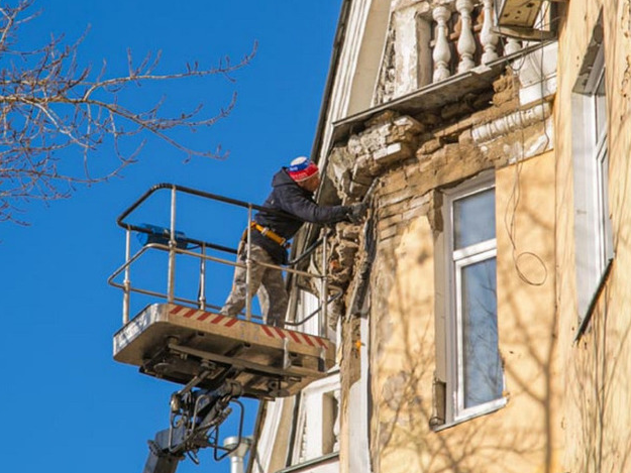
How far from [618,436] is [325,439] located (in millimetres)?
9623

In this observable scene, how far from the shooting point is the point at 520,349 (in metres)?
13.7

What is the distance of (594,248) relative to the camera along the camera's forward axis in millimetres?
12561

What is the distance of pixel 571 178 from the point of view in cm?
1292

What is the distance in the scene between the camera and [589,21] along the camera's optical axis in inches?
490

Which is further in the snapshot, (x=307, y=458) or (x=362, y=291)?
(x=307, y=458)

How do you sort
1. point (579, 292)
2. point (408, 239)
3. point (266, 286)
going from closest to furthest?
point (579, 292) < point (408, 239) < point (266, 286)

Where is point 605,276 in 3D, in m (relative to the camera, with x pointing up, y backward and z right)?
(-0.24, -11.27, 1.73)

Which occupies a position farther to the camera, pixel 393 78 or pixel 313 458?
pixel 313 458

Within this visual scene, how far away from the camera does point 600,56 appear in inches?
494

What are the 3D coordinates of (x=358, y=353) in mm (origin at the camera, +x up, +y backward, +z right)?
(-1046, -16885, 388)

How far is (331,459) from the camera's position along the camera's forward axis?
19.1 m

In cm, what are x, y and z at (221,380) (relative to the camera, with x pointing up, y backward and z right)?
(-135, -1762, -88)

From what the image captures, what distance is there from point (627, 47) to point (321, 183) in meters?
6.13

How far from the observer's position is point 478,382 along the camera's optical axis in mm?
14227

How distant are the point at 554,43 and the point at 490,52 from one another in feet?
2.95

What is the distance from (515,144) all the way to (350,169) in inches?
73.5

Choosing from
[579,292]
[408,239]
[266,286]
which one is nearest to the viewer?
[579,292]

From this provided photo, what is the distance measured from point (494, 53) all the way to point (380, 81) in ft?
5.26

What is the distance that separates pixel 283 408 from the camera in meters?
22.3

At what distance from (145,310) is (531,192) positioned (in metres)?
4.23

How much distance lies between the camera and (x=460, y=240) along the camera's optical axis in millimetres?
14846

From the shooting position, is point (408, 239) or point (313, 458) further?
point (313, 458)
